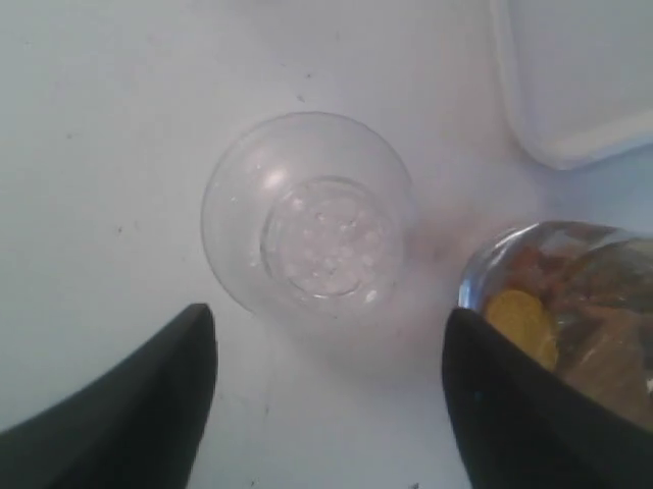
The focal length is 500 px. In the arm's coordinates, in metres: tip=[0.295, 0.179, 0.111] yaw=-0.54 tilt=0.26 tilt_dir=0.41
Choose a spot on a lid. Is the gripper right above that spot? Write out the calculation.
Lid: at (311, 219)
Going straight down, the gripper lands at: (289, 265)
Gap right in the image ≈ 0.009 m
Gap up in the image ≈ 0.020 m
Image right, in the arm's axes = (cos(yaw), sin(yaw)) = (cos(-0.54), sin(-0.54)) = (0.858, -0.514)
Image up, in the arm's axes = (-sin(yaw), cos(yaw)) = (0.514, 0.858)
Move = gap right · image right + gap up · image up = 0.009 · (0.858, -0.514) + 0.020 · (0.514, 0.858) = (0.018, 0.013) m
Goal = tip + move = (0.295, 0.179) + (0.018, 0.013) = (0.313, 0.192) m
Distance to move = √(0.018² + 0.013²) = 0.022 m
Lined up (within 0.02 m)? 0.022 ≥ 0.02, so no
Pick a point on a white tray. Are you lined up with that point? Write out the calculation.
White tray: at (588, 82)
Going straight down, the gripper lands at: (289, 265)
Gap right in the image ≈ 0.132 m
Gap up in the image ≈ 0.083 m
Image right, in the arm's axes = (cos(yaw), sin(yaw)) = (cos(-0.54), sin(-0.54)) = (0.858, -0.514)
Image up, in the arm's axes = (-sin(yaw), cos(yaw)) = (0.514, 0.858)
Move = gap right · image right + gap up · image up = 0.132 · (0.858, -0.514) + 0.083 · (0.514, 0.858) = (0.156, 0.003) m
Goal = tip + move = (0.295, 0.179) + (0.156, 0.003) = (0.451, 0.182) m
Distance to move = √(0.156² + 0.003²) = 0.156 m
Lined up (within 0.02 m)? 0.156 ≥ 0.02, so no
